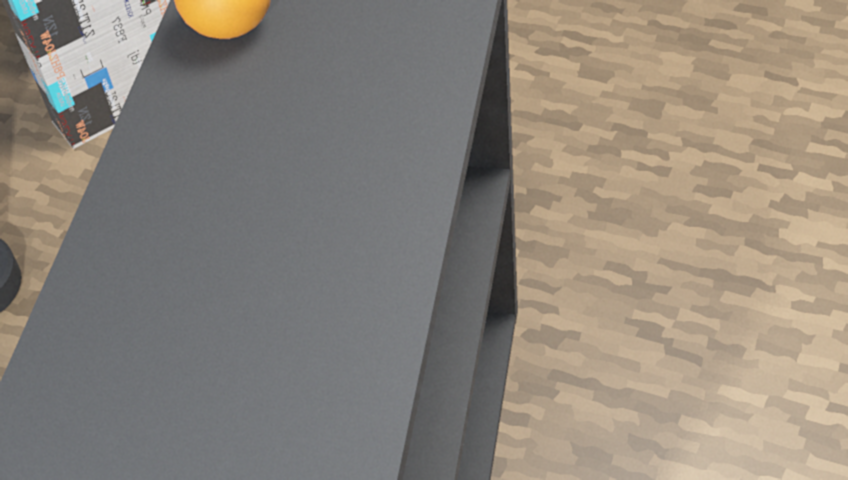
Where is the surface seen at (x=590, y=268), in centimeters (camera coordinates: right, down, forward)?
(15.9, 2.7, 125.7)

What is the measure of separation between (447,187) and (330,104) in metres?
0.106

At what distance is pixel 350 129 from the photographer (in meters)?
0.824

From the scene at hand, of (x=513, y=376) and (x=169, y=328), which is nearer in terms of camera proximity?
(x=169, y=328)

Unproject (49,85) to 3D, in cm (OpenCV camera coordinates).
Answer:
(-38.2, -15.8, 134.2)

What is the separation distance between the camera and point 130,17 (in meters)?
1.350

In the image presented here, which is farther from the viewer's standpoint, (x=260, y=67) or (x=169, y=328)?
(x=260, y=67)

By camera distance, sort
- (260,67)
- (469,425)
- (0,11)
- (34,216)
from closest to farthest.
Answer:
(260,67) < (469,425) < (34,216) < (0,11)

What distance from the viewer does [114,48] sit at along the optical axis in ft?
4.470

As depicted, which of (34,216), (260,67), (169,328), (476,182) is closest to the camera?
(169,328)

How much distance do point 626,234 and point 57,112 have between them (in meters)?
0.601

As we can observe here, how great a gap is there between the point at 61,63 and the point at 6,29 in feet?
0.846

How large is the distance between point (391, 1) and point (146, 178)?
214 mm

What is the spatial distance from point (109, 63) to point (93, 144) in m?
0.097

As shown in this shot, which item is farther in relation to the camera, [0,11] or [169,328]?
[0,11]

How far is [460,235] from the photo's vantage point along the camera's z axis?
3.343ft

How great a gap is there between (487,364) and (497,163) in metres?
0.211

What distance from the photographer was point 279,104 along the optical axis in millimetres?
843

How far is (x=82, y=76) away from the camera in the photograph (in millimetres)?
1360

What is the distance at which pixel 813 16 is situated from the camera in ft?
4.785

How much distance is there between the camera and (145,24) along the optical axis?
4.486ft

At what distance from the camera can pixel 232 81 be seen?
0.860 m

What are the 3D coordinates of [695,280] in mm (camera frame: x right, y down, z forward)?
(256, 38, 1239)
